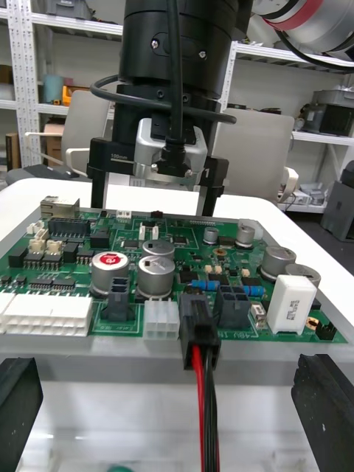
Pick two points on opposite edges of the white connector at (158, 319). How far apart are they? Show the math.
Real span ≈ 1.4 cm
Edge pixels: (144, 319), (178, 319)
Apparent span = 178 − 144 = 34 px
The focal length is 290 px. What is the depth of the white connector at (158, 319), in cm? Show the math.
Depth = focal length × real span ÷ apparent span = 290 × 1.4 ÷ 34 = 11.9 cm
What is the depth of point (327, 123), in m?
2.636
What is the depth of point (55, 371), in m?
0.110
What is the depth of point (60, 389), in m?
0.117
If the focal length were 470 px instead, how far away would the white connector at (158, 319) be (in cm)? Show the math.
Depth = focal length × real span ÷ apparent span = 470 × 1.4 ÷ 34 = 19.4 cm
